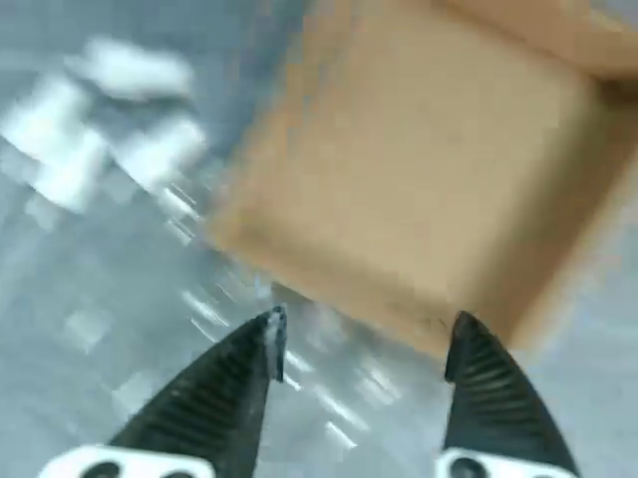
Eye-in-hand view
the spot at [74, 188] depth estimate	0.236 m
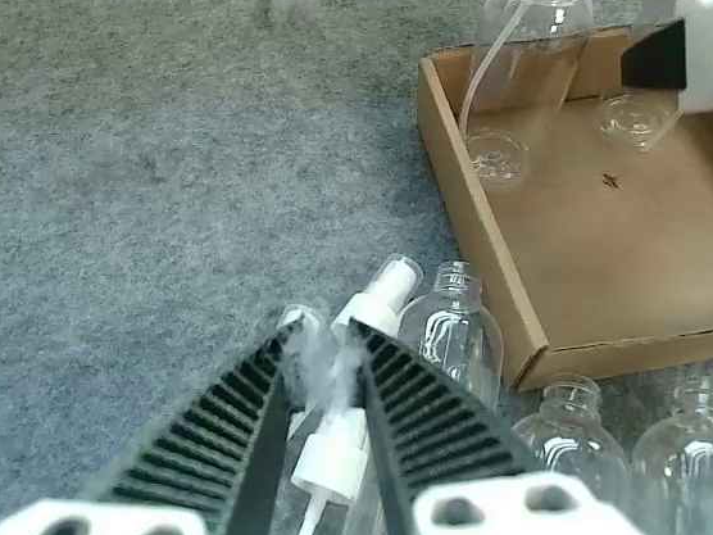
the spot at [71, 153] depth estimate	0.289 m
